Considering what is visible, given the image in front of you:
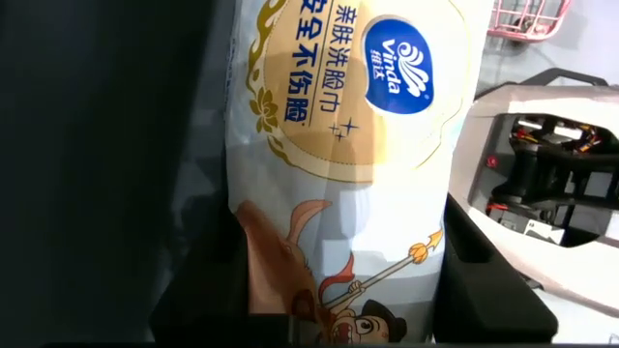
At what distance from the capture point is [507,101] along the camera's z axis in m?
0.913

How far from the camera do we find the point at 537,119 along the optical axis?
935 millimetres

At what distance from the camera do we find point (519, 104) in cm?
90.7

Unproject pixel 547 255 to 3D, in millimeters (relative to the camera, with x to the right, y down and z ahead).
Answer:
(662, 214, 866)

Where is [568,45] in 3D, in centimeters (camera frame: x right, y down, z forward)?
(84.6, -43.1, 102.1)

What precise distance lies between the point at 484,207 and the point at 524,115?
29.9 cm

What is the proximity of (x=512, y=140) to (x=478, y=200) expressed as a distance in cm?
20.4

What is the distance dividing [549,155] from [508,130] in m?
0.127

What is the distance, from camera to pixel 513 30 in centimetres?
100.7

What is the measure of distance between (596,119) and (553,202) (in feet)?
0.885

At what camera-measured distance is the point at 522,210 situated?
0.915 m

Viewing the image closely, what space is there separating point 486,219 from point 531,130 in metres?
0.310

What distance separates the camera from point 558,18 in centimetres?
98.4

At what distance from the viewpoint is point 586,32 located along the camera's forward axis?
3.330 feet

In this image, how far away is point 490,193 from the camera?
953 millimetres

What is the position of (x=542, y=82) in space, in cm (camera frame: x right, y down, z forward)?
(68.1, -27.9, 91.3)

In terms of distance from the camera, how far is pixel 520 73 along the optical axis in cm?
103.4

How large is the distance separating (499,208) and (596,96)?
1.303 ft
